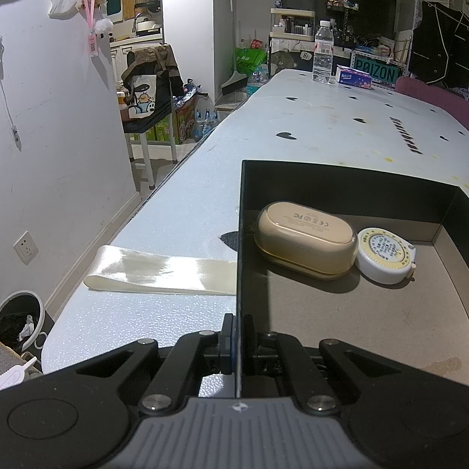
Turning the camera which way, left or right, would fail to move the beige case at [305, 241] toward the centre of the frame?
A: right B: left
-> B
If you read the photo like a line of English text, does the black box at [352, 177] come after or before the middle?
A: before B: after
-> B
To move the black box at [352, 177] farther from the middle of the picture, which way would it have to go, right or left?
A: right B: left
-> A
